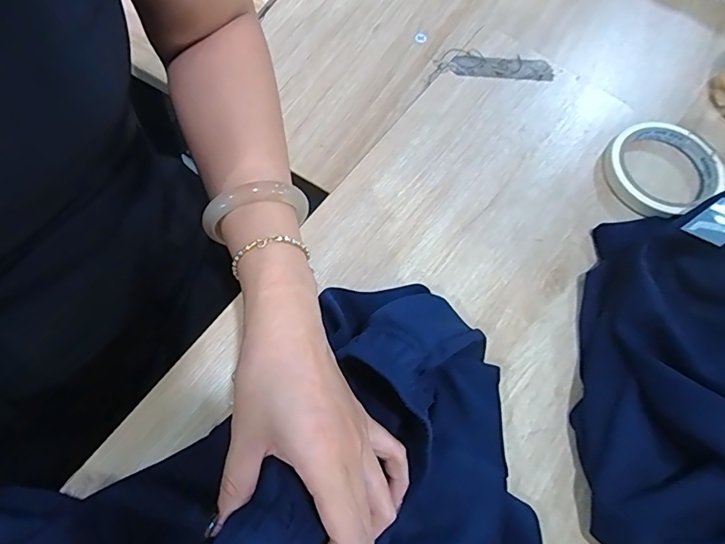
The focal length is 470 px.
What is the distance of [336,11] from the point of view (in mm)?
535

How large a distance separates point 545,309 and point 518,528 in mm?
165

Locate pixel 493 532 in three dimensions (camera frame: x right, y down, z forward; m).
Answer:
(0.081, 0.167, 0.317)

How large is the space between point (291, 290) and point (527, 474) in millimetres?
222

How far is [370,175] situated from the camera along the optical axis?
1.392 feet

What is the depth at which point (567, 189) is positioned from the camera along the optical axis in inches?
17.91

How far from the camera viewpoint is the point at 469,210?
0.43 meters

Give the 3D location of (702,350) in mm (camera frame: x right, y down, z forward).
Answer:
(225, 54, 360)

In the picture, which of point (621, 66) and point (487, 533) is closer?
point (487, 533)

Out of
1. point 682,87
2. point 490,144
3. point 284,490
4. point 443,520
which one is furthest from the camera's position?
point 682,87

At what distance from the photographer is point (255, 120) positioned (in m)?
0.30

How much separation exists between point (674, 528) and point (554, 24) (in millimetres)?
526

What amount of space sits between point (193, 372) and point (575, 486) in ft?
0.94

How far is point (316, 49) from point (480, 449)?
42.9cm

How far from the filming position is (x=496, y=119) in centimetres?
47.1

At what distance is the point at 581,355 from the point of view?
15.43 inches

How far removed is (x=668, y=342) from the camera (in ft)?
1.19

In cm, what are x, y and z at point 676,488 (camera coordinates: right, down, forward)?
(19.7, 13.9, 33.7)

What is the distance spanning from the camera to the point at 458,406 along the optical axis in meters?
0.33

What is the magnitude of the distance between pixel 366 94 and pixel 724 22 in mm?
458

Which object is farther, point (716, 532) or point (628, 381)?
point (628, 381)

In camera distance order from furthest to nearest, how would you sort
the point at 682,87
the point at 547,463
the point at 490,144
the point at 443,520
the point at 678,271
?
the point at 682,87 > the point at 490,144 > the point at 678,271 > the point at 547,463 > the point at 443,520

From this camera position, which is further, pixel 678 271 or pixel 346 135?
pixel 346 135
